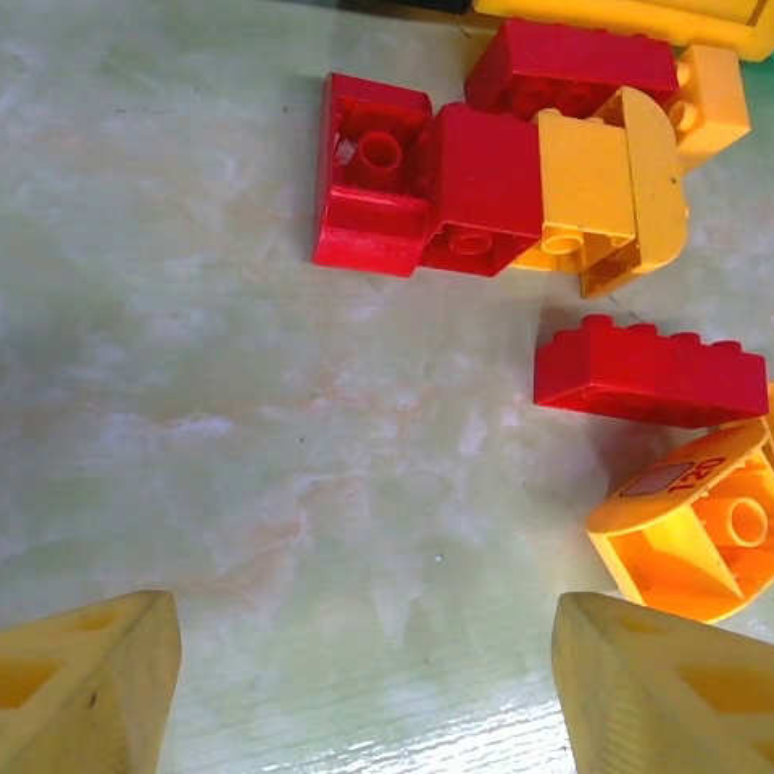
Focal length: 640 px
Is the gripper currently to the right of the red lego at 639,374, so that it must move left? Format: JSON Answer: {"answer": false}
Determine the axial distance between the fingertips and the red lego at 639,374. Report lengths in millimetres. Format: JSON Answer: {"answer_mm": 95}
